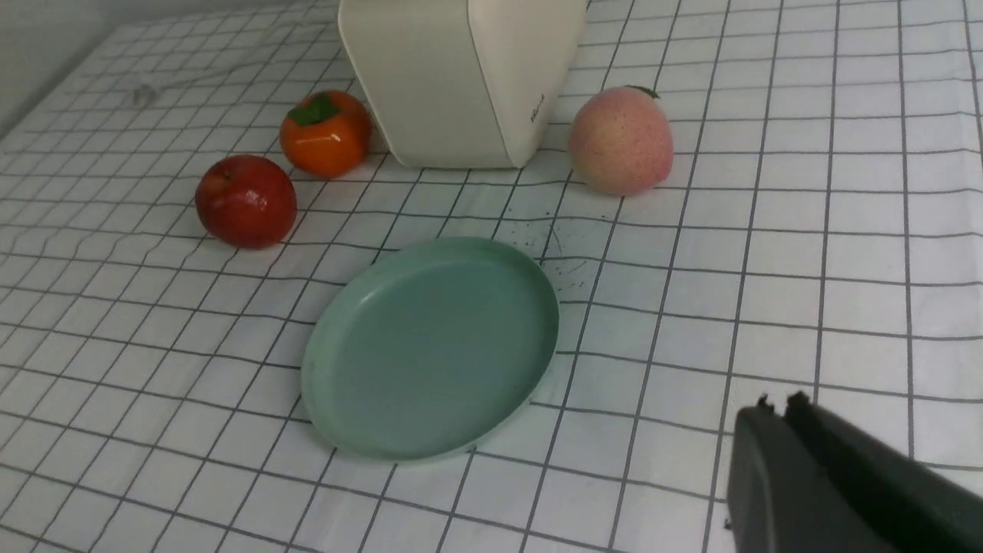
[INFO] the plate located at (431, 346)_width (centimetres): 18.7
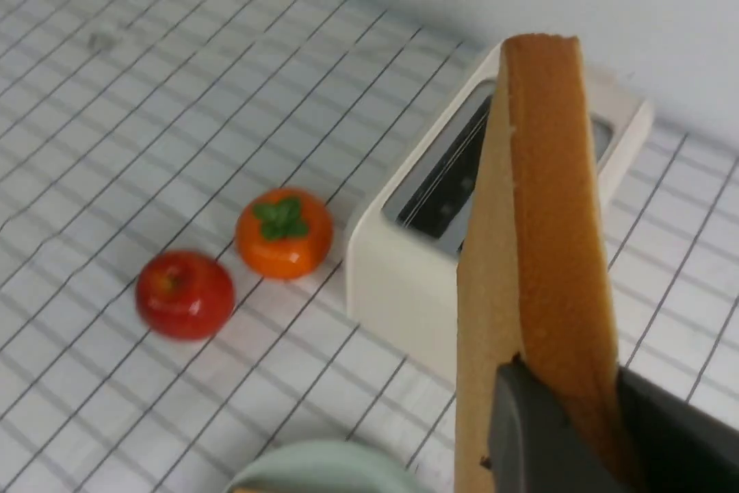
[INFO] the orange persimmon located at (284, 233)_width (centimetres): 8.4
